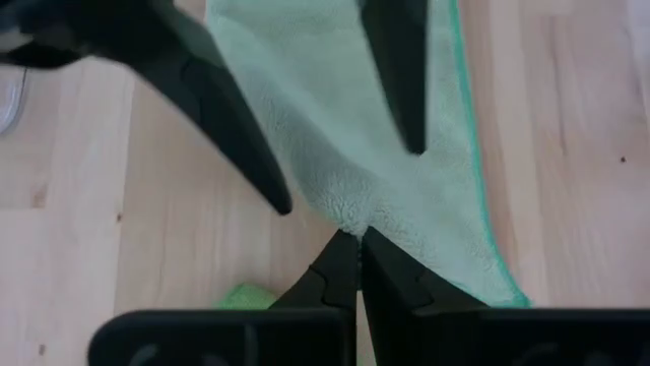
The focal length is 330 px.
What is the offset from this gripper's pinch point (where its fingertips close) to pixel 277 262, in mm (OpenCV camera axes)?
(-42, 30, 100)

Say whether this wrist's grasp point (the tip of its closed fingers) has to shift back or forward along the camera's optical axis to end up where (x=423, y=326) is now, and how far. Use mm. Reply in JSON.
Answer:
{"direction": "back", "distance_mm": 56}

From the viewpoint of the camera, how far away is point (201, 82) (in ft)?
0.289

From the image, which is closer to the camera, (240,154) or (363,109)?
(240,154)

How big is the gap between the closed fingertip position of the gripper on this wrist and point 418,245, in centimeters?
11.5

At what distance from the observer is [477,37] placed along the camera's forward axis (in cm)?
24.8

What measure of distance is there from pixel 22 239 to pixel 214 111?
0.639 feet

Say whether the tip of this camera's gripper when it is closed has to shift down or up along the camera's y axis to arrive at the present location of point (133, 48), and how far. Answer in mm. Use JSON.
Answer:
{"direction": "up", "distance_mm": 54}

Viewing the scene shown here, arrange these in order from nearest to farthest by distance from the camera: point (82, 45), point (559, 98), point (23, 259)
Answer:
point (82, 45) < point (23, 259) < point (559, 98)

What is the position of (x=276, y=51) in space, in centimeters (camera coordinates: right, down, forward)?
(-3.5, -9.3, 22.7)

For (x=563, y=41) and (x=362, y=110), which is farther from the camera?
(x=563, y=41)

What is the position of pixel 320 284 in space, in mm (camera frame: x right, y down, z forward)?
(-1, 20, 67)

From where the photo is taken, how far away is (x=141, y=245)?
204 mm

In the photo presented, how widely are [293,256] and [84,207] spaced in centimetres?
13.4

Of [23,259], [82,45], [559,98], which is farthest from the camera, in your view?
[559,98]

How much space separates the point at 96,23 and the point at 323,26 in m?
0.181

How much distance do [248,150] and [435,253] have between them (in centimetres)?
15.9

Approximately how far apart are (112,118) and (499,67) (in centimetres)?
27.6

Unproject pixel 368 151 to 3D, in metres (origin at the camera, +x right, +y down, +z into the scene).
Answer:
(0.027, -0.023, 0.218)

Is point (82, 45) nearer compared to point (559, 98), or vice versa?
point (82, 45)

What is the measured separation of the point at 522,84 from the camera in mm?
245

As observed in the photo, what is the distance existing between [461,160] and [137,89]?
0.227m

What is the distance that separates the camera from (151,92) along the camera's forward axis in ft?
0.719

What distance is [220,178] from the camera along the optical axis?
214 millimetres

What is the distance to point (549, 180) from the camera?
235mm

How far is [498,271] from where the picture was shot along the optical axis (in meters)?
0.218

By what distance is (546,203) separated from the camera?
0.232 m
